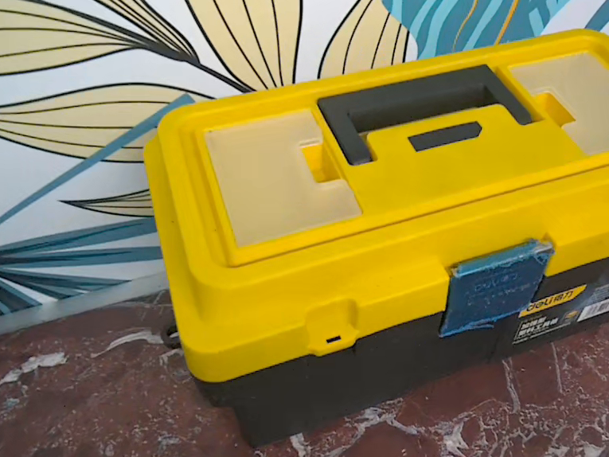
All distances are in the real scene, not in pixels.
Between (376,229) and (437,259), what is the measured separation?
0.130ft

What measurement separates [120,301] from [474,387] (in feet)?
1.03

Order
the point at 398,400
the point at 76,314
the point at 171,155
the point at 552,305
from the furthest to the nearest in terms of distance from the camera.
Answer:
the point at 76,314
the point at 398,400
the point at 552,305
the point at 171,155

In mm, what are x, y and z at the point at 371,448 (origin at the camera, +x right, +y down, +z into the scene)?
(51, 155, 381)

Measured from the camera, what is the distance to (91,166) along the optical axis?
44.4cm

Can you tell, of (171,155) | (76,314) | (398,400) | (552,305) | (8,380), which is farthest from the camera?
(76,314)

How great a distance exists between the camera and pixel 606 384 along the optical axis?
404 mm

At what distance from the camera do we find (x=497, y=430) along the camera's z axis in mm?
384

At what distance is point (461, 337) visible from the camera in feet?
1.17

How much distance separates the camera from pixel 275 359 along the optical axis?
0.924 ft

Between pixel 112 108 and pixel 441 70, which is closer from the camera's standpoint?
pixel 441 70

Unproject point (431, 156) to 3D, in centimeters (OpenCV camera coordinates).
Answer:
(7.7, -3.9, 31.8)

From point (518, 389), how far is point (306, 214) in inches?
9.54

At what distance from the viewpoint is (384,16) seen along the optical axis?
1.441ft

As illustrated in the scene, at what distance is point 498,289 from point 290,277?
129mm

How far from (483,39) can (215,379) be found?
0.36 meters

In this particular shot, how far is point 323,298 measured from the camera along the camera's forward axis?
27.9cm

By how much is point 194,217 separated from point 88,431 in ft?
0.70

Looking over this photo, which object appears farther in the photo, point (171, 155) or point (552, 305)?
point (552, 305)

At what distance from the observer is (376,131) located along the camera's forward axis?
35.7cm

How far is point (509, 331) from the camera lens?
0.38 m

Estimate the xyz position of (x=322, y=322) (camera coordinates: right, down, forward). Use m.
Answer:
(0.010, 0.048, 0.283)

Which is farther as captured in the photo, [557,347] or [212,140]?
[557,347]
